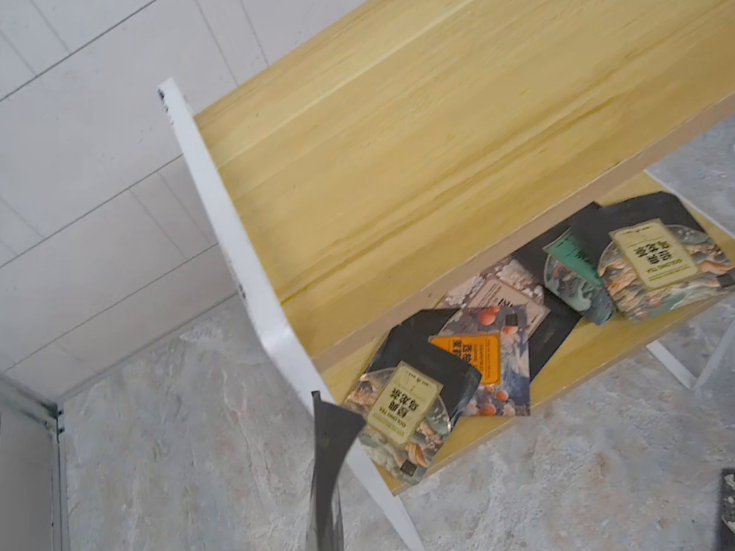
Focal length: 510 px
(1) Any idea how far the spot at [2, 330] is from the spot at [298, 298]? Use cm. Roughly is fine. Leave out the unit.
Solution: 63
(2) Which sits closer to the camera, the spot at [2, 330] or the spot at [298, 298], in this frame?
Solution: spot at [298, 298]
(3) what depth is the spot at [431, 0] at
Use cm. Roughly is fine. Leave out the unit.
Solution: 29
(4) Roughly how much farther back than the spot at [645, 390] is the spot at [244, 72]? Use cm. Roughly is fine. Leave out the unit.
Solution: 9
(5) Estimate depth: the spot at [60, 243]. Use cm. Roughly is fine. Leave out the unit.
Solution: 60
